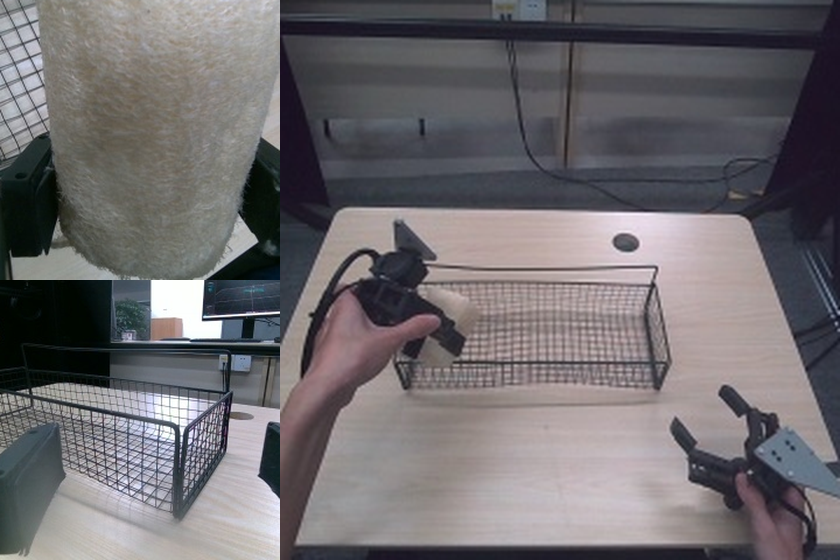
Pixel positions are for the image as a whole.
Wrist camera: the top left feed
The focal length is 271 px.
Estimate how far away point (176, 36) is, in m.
0.045
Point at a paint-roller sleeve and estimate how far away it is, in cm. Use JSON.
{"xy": [155, 123], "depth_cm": 5.1}
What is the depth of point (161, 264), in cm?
6.7
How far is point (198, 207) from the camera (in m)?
0.063
